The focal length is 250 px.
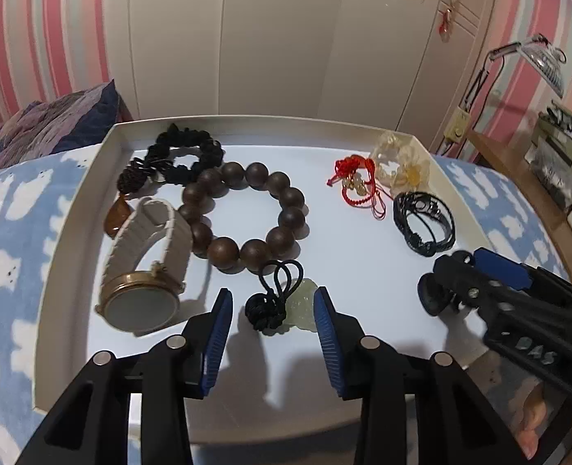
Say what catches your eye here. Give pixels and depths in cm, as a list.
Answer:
- beads [244, 213]: 18.5 cm
- knot pendant [278, 306]: 12.8 cm

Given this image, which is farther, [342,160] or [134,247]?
[342,160]

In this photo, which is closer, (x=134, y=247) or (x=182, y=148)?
(x=134, y=247)

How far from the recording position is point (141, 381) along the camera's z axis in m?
0.061

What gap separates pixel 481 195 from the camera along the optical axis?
0.280 meters

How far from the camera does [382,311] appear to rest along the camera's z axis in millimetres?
158

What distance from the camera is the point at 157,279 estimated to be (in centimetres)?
10.4

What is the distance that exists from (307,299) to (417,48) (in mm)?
1115

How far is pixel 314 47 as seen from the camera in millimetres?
722

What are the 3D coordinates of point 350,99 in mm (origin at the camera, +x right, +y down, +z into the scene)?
(273, -542, 915)

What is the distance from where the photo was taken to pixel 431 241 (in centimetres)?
20.6

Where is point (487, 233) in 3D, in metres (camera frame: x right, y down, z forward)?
(0.243, 0.001, 0.232)

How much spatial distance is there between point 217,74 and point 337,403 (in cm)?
93.7

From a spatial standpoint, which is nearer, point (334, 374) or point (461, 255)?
point (334, 374)

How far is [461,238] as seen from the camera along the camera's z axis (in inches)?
8.08

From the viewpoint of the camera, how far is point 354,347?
0.079m

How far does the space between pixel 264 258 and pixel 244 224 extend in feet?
0.130

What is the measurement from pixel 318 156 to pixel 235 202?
0.104 m
